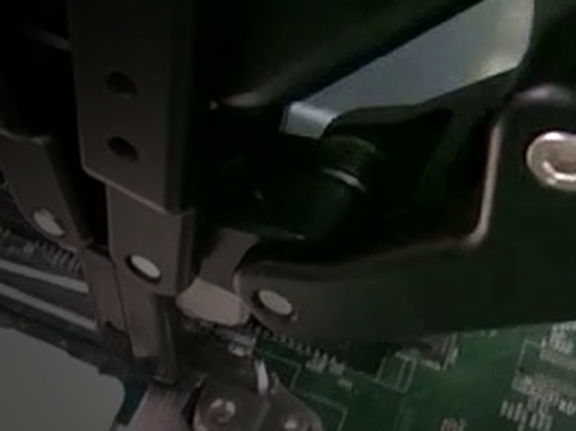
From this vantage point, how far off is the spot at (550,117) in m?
0.071 meters
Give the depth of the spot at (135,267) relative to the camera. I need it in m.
0.117 meters
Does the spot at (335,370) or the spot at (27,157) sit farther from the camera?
the spot at (335,370)
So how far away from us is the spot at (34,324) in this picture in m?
0.155 meters
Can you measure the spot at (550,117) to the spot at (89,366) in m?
0.101 meters
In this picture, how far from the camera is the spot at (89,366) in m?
0.148 meters
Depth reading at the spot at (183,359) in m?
0.148 meters
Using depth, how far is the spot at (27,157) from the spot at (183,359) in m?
0.054 meters
